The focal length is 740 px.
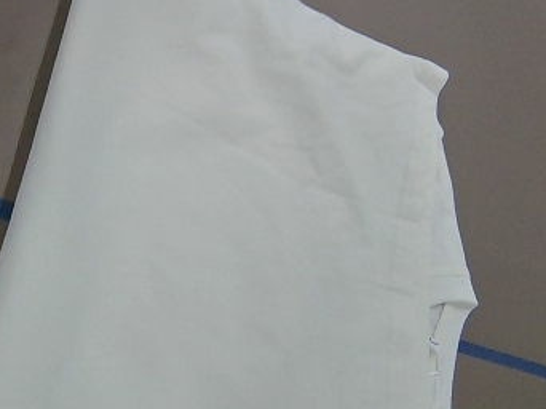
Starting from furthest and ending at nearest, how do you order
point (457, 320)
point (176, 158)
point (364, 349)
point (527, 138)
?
1. point (527, 138)
2. point (457, 320)
3. point (364, 349)
4. point (176, 158)

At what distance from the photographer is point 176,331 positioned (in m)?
0.400

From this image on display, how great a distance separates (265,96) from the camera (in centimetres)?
47.6

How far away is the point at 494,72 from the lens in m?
0.654

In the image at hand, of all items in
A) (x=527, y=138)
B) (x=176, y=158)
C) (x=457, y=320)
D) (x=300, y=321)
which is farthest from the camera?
(x=527, y=138)

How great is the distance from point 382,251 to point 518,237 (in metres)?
0.169

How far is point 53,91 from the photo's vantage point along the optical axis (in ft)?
1.232

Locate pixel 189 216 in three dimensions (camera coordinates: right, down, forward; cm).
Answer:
(-4.7, 0.7, 41.9)

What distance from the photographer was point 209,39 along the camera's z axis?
1.487 feet

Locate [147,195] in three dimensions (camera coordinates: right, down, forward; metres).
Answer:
(-0.069, -0.005, 0.402)

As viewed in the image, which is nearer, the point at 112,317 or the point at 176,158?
the point at 112,317

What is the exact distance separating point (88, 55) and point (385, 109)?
23.7 centimetres

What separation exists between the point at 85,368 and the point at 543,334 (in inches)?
16.33

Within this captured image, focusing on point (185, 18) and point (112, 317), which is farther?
point (185, 18)

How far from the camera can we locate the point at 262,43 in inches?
18.97

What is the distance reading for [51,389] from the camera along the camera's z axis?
1.143 ft

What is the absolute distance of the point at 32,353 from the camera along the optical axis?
13.55 inches

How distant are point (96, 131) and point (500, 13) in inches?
16.93

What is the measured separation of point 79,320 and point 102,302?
0.053 ft

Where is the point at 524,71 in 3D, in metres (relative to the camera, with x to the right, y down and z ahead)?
(0.220, -0.117, 0.687)

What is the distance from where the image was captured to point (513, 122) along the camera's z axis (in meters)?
0.660

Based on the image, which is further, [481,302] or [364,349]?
[481,302]

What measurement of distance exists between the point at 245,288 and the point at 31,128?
0.153 metres
